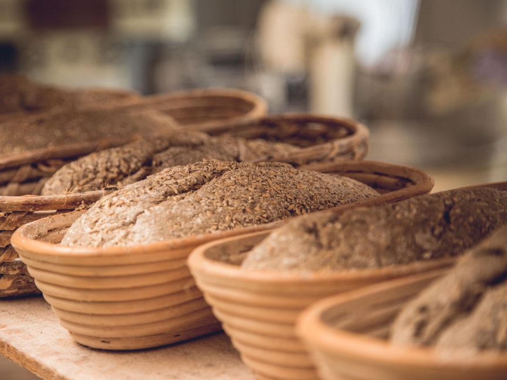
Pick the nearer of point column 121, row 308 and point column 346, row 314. point column 346, row 314
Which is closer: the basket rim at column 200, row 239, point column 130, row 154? basket rim at column 200, row 239
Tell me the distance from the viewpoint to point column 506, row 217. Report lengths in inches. 23.6
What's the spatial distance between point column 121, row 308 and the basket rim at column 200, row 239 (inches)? 2.6
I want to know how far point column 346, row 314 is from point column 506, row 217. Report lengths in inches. 6.0
